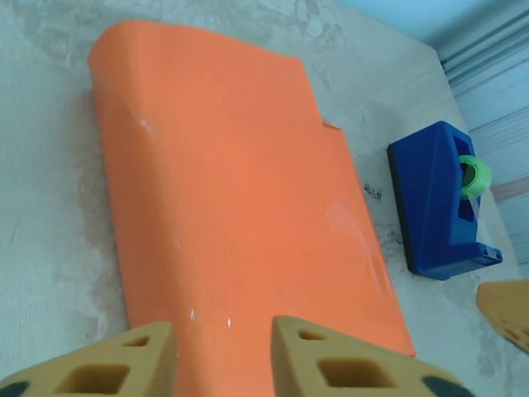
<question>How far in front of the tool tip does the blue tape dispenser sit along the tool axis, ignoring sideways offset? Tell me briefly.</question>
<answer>Estimated 27.2 centimetres.</answer>
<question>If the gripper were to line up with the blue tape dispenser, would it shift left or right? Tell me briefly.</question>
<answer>My answer: right.</answer>
